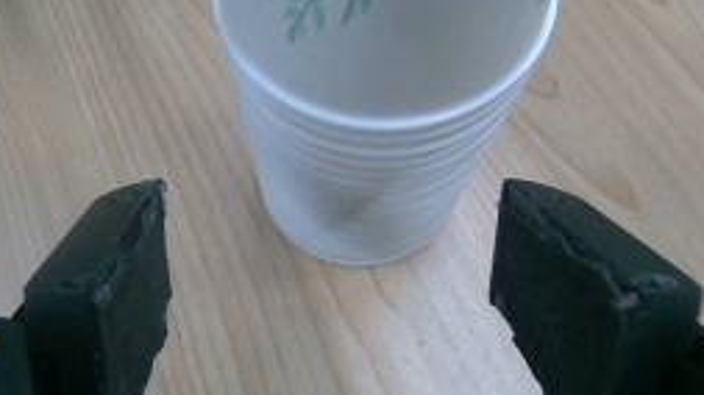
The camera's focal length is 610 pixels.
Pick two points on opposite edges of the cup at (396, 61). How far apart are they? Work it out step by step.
Actual span ≈ 6.5 cm
Edge pixels: (229, 61), (538, 61)
Span in the image = 538 - 229 = 309 px
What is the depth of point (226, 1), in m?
0.12
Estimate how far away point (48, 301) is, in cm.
6.7
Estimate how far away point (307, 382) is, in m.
0.20
